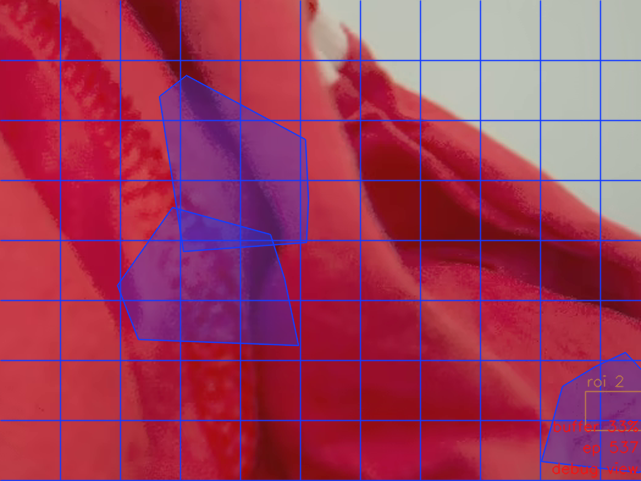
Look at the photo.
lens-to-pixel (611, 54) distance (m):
0.538
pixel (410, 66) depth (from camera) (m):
0.599
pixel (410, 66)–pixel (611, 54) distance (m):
0.156
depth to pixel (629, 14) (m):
0.525
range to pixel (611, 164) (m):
0.561
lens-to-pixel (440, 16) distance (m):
0.578
